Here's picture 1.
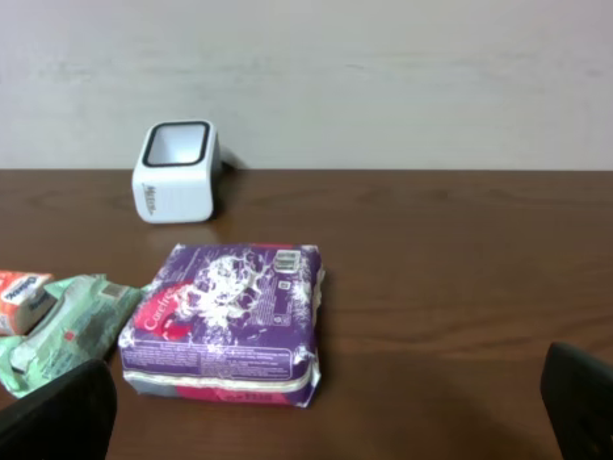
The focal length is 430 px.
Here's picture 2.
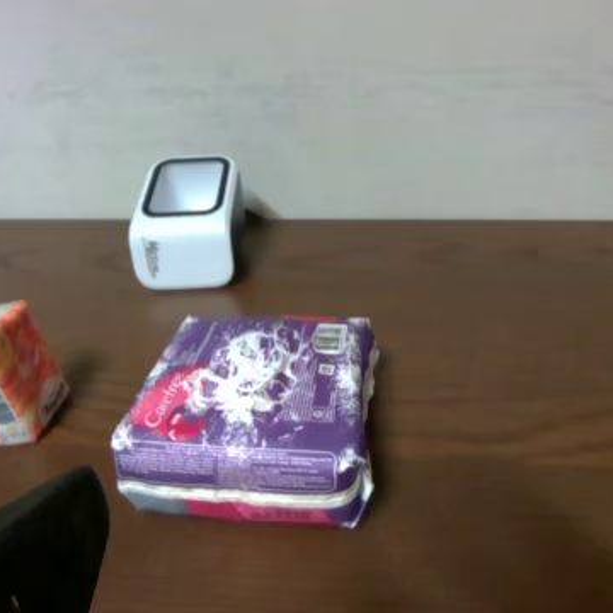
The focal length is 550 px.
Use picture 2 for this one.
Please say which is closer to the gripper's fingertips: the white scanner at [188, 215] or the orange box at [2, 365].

The orange box.

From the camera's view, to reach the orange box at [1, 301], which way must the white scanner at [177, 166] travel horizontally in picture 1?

Left.

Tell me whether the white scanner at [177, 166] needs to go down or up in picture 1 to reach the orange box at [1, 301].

Down.

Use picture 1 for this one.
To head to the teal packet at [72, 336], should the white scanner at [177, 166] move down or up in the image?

Down.

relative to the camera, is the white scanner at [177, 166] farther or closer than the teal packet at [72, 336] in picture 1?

Farther.

